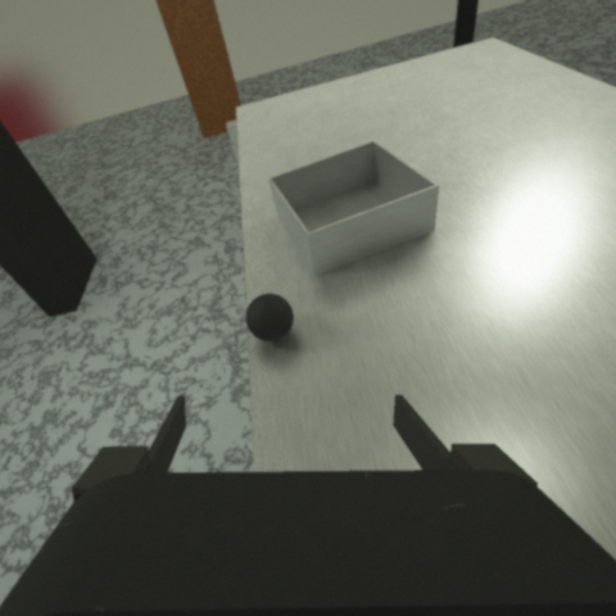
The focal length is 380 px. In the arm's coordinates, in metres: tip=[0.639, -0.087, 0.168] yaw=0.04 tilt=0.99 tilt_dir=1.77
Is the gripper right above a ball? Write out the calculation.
Ball: pixel (270, 317)
Spot straight below the gripper: (336, 534)
Offset right in the image ~ -0.042 m
Offset up in the image ~ 0.202 m
Image right, in the arm's axes = (cos(yaw), sin(yaw)) = (cos(0.04), sin(0.04)) = (0.999, 0.040)
Image up, in the arm's axes = (-sin(yaw), cos(yaw)) = (-0.040, 0.999)
Move = offset right * image right + offset up * image up = -0.042 * (0.999, 0.040) + 0.202 * (-0.040, 0.999) = (-0.050, 0.200) m
Target = tip + move = (0.639, -0.087) + (-0.050, 0.200) = (0.589, 0.113) m
Distance to move = sqrt((-0.050)**2 + 0.200**2) = 0.206 m
Lined up (within 0.02 m)? 0.206 >= 0.02, so no
